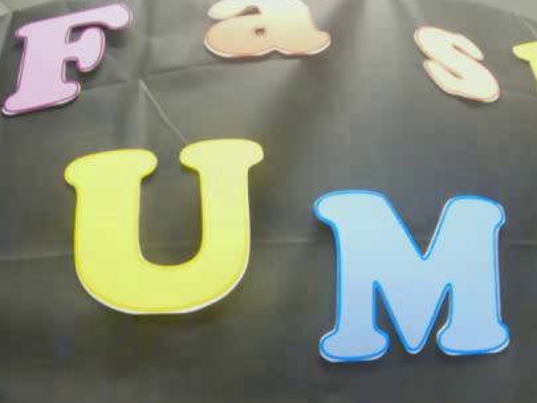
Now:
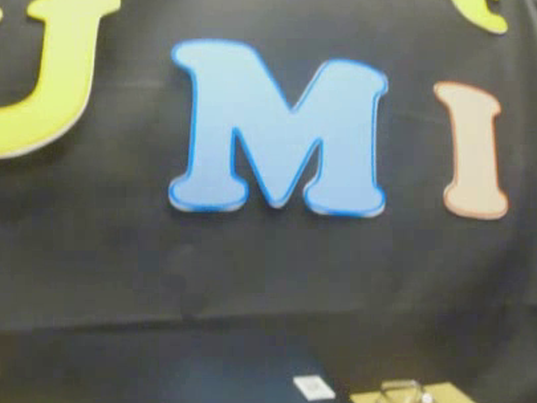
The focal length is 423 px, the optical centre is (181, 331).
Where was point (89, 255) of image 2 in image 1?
[252, 398]
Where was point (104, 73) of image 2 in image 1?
[257, 229]
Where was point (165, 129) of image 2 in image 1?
[313, 281]
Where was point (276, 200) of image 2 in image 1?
[413, 348]
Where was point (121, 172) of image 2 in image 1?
[277, 323]
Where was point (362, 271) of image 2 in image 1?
[489, 402]
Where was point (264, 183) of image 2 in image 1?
[402, 333]
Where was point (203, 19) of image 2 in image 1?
[333, 159]
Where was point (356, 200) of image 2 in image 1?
[483, 339]
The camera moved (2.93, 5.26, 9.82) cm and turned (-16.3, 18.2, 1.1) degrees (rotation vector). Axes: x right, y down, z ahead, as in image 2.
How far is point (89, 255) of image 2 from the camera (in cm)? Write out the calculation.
Match in image 1: (252, 398)
Lens distortion: too large to triangulate
Depth: about 59.9 cm
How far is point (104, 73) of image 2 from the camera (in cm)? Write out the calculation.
Match in image 1: (257, 229)
Lens distortion: too large to triangulate
Depth: about 50.9 cm
